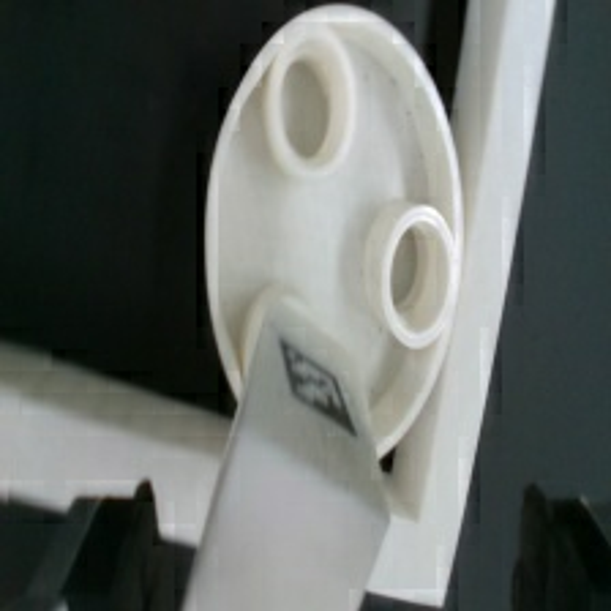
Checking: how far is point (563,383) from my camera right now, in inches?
Around 9.1 in.

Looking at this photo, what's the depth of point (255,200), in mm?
Around 175 mm.

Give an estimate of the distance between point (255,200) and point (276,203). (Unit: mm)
Around 9 mm.

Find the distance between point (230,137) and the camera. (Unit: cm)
Around 15.3 cm.

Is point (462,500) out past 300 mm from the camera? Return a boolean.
False

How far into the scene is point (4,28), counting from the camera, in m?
Around 0.158 m.

